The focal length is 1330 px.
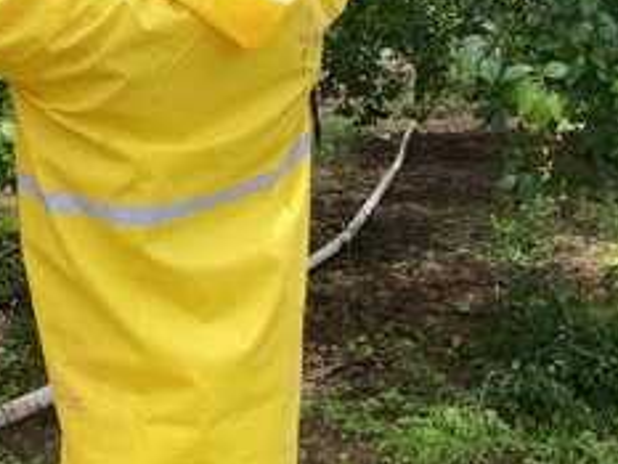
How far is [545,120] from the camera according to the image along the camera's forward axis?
3.06 m

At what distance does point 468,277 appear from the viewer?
21.1 ft

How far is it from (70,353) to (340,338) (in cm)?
357

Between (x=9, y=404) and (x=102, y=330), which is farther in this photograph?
(x=9, y=404)

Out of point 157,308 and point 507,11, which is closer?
point 157,308

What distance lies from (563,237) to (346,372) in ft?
8.70

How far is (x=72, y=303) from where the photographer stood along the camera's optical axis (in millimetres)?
1893

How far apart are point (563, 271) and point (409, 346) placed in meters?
1.44

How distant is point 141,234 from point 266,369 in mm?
311

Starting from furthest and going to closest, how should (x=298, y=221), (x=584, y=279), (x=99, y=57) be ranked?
1. (x=584, y=279)
2. (x=298, y=221)
3. (x=99, y=57)

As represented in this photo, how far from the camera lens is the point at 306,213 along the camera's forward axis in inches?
85.1

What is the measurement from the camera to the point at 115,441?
1.90 m

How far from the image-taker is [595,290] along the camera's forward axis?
6.25m

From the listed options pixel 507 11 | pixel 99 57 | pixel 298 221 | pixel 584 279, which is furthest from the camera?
pixel 584 279

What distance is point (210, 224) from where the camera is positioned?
1.90 meters

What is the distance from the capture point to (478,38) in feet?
11.3

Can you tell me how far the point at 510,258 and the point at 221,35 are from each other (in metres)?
4.76

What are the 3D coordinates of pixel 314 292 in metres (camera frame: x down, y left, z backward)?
(0.28, -0.01, -6.05)

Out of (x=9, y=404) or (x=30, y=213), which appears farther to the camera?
(x=9, y=404)

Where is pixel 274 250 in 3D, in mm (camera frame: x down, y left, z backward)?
(28, 54, -1982)

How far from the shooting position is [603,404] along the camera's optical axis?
4718mm

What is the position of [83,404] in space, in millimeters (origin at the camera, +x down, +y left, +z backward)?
(253, 330, -1919)

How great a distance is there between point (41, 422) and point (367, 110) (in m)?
2.95
